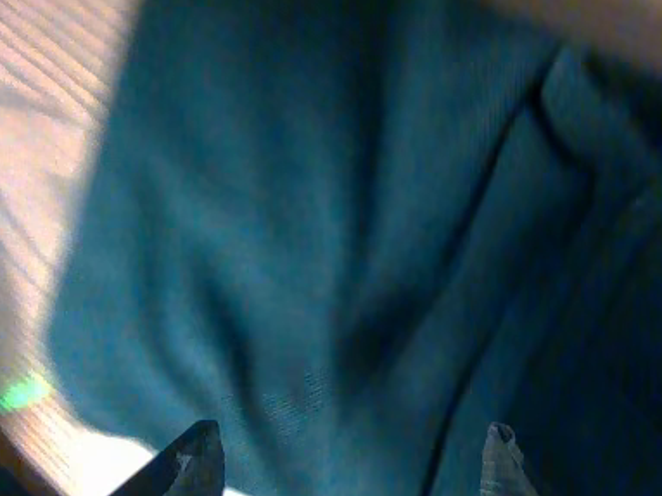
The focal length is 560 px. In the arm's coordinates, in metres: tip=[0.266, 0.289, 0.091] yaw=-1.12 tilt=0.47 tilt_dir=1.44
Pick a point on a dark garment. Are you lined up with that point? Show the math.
Dark garment: pixel (415, 251)
Spot straight below the gripper: (464, 328)
Offset right in the picture: about -0.017 m
Offset up in the picture: about 0.023 m
Picture right, in the arm's axes = (cos(yaw), sin(yaw)) = (cos(-1.12), sin(-1.12)) = (0.436, -0.900)
Picture up, in the arm's axes = (-sin(yaw), cos(yaw)) = (0.900, 0.436)
Move = offset right * picture right + offset up * picture up = -0.017 * (0.436, -0.900) + 0.023 * (0.900, 0.436) = (0.013, 0.025) m
Target = tip + move = (0.266, 0.289) + (0.013, 0.025) = (0.279, 0.314) m
Distance to move = sqrt(0.013^2 + 0.025^2) = 0.028 m
Lined up (within 0.02 m)? 0.028 >= 0.02, so no
